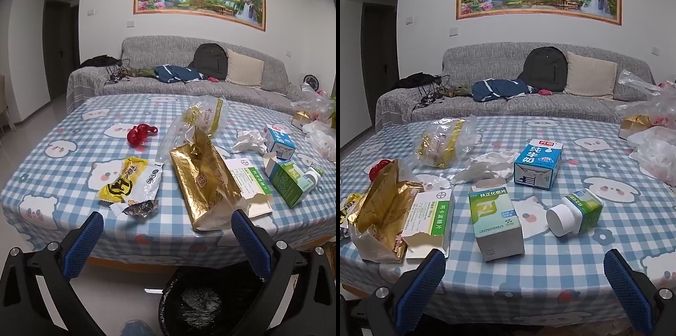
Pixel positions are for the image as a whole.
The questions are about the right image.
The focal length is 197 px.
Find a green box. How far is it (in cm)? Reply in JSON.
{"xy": [497, 224], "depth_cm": 19.8}
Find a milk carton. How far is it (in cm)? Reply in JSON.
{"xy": [538, 163], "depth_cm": 30.5}
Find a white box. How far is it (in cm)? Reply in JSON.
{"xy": [432, 217], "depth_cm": 23.7}
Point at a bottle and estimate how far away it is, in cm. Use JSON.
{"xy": [574, 214], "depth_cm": 22.9}
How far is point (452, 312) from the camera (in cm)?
24.9
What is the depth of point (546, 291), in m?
0.19
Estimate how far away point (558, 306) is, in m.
0.21
